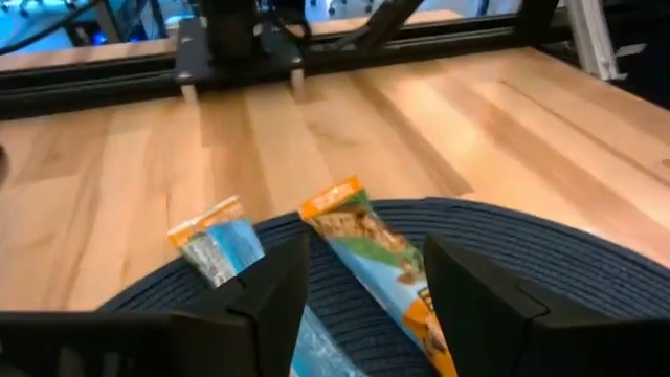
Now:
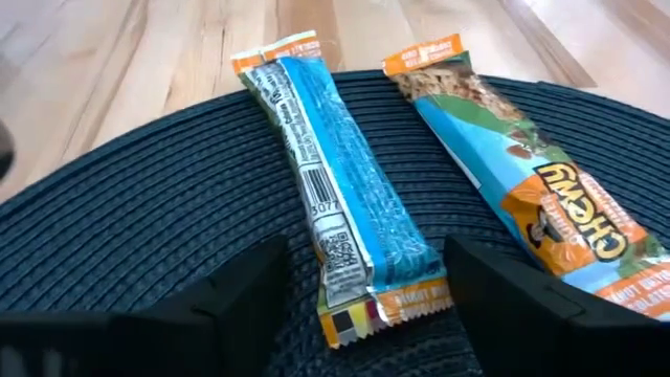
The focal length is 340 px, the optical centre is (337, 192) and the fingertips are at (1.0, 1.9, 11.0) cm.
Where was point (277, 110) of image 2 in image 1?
[217, 279]
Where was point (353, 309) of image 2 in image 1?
out of view
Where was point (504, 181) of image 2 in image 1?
[399, 306]
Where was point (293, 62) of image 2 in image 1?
[222, 230]
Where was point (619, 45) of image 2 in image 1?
[488, 152]
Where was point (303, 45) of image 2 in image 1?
[228, 209]
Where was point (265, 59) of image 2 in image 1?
[197, 230]
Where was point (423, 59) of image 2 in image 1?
[330, 201]
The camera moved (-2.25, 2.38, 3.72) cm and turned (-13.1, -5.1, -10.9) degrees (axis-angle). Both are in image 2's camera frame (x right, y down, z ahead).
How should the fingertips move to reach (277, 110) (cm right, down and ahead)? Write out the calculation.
Same point in image 1: (217, 279)
Lens distortion: small
Without the rotation = (217, 279) rotated by (13.1, 5.1, 10.9) degrees = (246, 179)
Shift in y = 179 - 110 = 69 px
Pixels from centre = 179 - 192 = -13 px
Depth = (focal length * move down - pixels from centre * move ahead) / shift = (340 * 2.38 - (-13) * 3.72) / 69 = (809.2 - (-48.36)) / 69 = 857.56 / 69 = 12.4 cm
Right of the camera = (x - centre x) * depth / focal length = (277 - 337) * 12.4 / 340 = -2.2 cm
Down from the camera = (y - centre y) * depth / focal length = (110 - 192) * 12.4 / 340 = -3.0 cm
Offset = (right, down, depth) - fingertips = (-2.2, -3.0, 12.4) - (1.0, 1.9, 11.0) = (-3.2, -4.9, 1.4) cm
Would the fingertips close on that exact spot? no
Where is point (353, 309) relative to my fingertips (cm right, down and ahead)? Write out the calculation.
Same point in image 1: out of view, so can't triangulate
Depth by eye ~ 9.3 cm
Right of the camera = (x - centre x) * depth / focal length = (353 - 337) * 9.3 / 340 = 0.4 cm
Down from the camera = (y - centre y) * depth / focal length = (309 - 192) * 9.3 / 340 = 3.2 cm
Offset = (right, down, depth) - fingertips = (0.4, 3.2, 9.3) - (1.0, 1.9, 11.0) = (-0.6, 1.3, -1.7) cm
Would the fingertips close on that exact spot? yes
